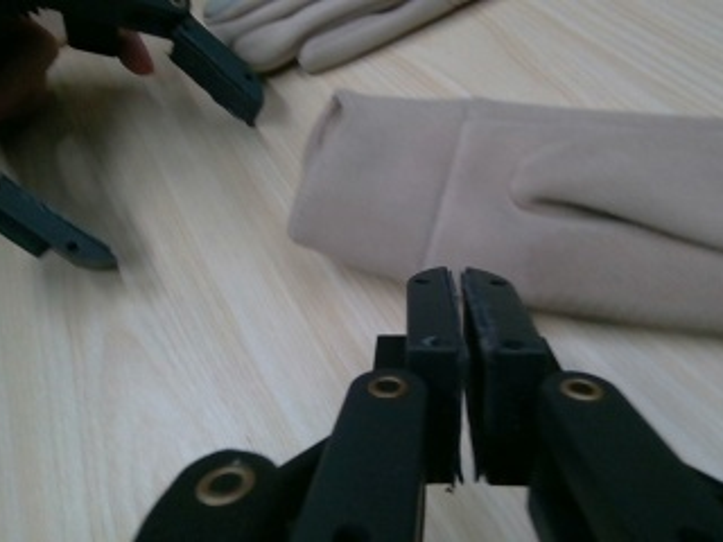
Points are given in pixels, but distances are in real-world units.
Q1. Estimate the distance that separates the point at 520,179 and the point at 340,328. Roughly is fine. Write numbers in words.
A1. seven centimetres

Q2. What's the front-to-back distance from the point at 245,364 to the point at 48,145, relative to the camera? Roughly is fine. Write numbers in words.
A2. eight centimetres

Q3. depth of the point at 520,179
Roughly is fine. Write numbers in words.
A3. fifteen centimetres

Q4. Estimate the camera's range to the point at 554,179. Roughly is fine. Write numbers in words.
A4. fourteen centimetres

